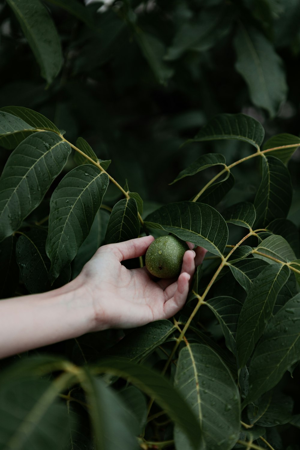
- What's the z-distance of the round green walnut from the camera? (in cm)
- approx. 47.7 centimeters
- Tell me the distance from the viewpoint to pixel (198, 351). (in cm)
- approx. 42.8 centimeters
- How much deeper does pixel (269, 191) sit in the image than pixel (8, 213)? (in cm)
- approx. 10.8 centimeters
- Is it the case that the green leaf at (73, 214) lies farther from the camera than pixel (299, 248)? (yes/no)
- no
- Based on this photo, what's the distance between the round green walnut at (165, 256) and pixel (299, 248)? (in cm)
- approx. 17.5 centimeters
